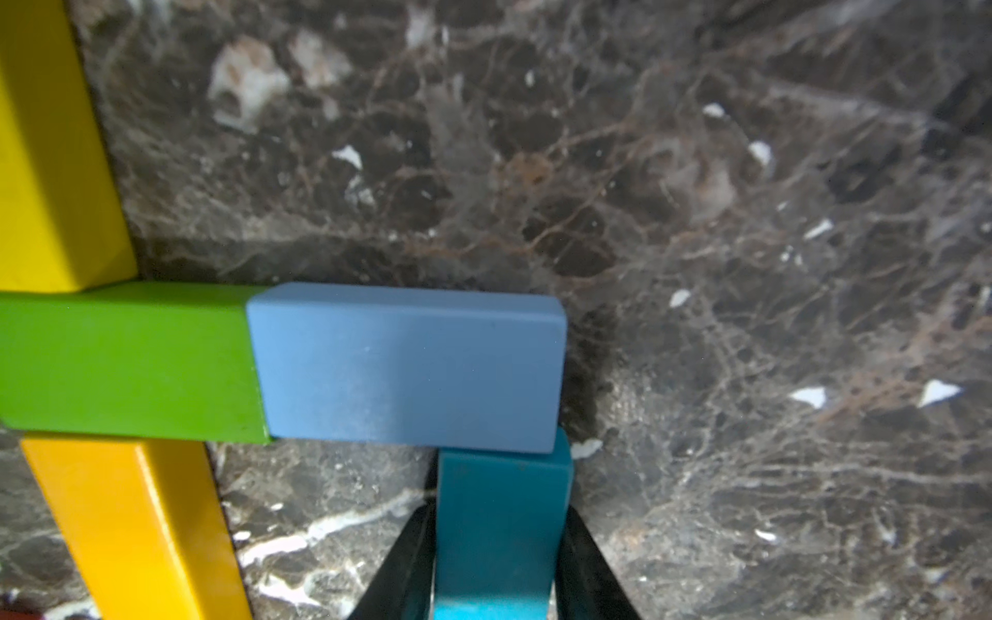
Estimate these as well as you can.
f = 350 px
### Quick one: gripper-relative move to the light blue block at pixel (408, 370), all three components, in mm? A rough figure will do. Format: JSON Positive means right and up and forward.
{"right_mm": -16, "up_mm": 49, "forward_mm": -7}

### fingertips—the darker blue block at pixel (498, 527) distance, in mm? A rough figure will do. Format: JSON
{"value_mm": 19}

